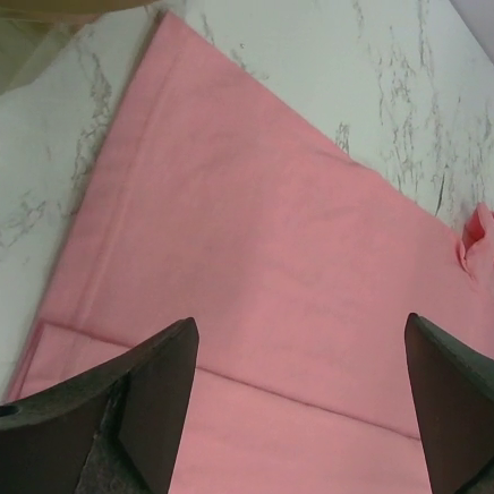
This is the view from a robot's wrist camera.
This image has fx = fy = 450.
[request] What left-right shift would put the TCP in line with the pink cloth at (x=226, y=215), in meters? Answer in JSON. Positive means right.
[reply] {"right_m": -0.051}
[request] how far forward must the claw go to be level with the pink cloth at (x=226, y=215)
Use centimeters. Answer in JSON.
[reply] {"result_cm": 14.2}
